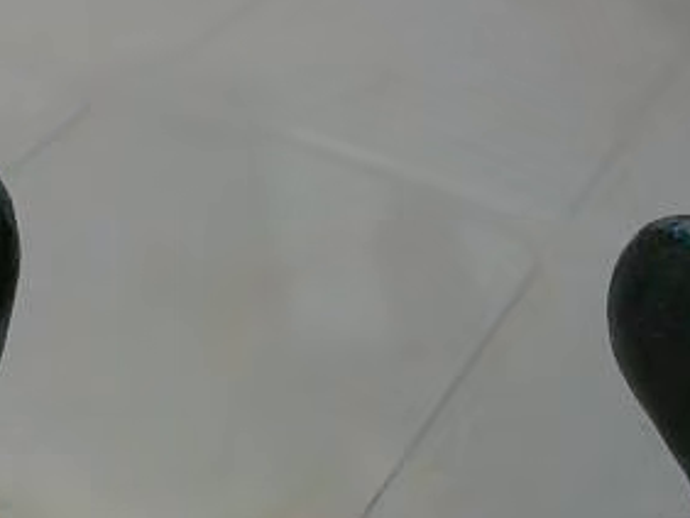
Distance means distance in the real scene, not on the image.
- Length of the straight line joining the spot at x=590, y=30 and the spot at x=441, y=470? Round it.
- 15 cm
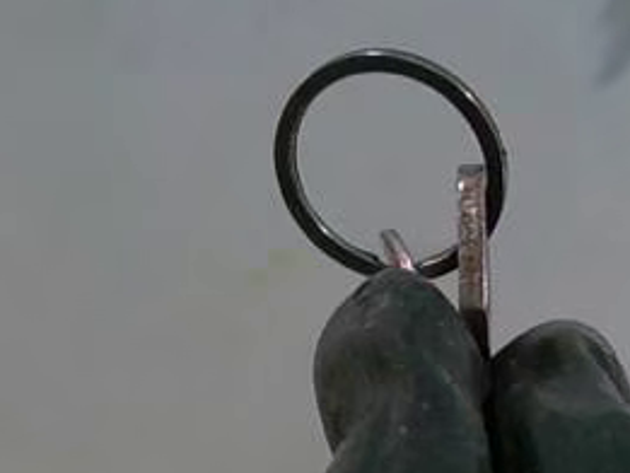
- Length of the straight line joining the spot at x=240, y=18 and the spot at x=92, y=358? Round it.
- 20 cm
